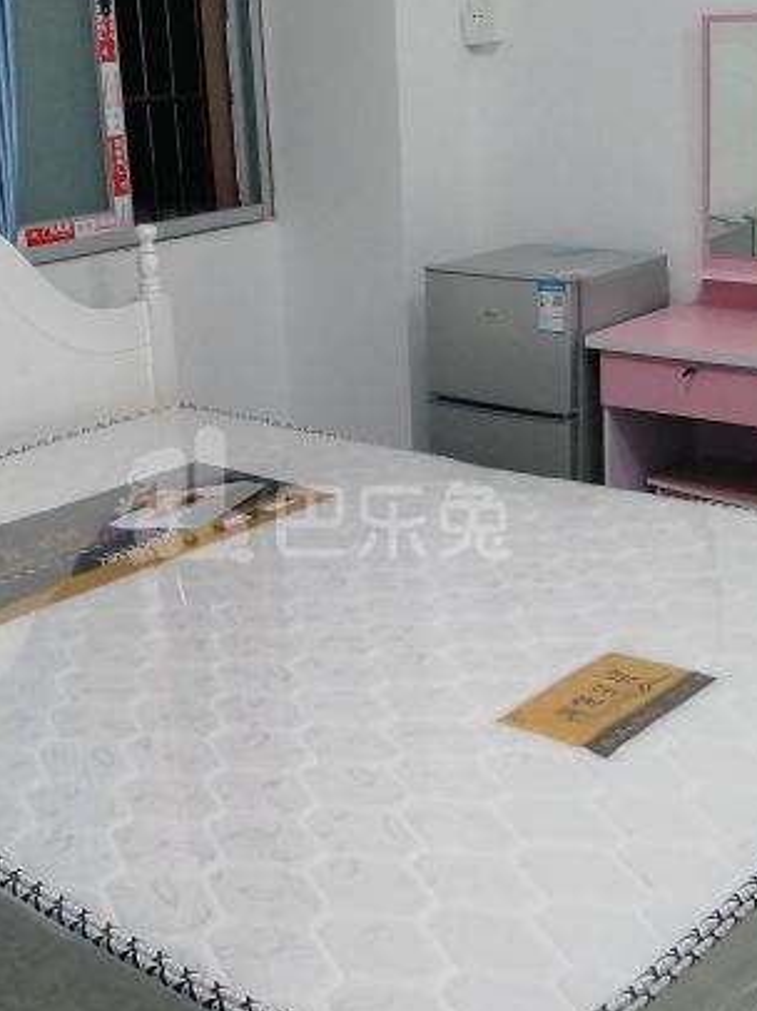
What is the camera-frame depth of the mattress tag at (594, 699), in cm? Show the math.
Edge pixels: (500, 720), (714, 679)
True span across the view ≈ 27.0 cm
Span in the image = √((714 - 500)² + (720 - 679)²) = 218 px
Focal length ≈ 1500 px
Distance = focal length × true span / span in the image = 1500 × 27.0 / 218 = 185.8 cm
